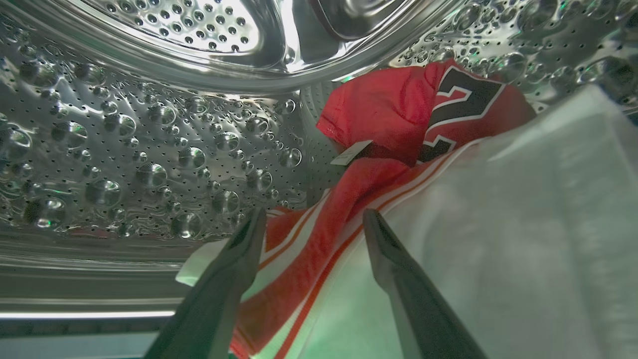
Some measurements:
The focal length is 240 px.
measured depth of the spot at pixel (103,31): 8.3 in
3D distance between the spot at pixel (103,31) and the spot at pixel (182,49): 2.6 in
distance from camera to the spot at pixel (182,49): 9.6 in
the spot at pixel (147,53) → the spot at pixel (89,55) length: 2.1 in
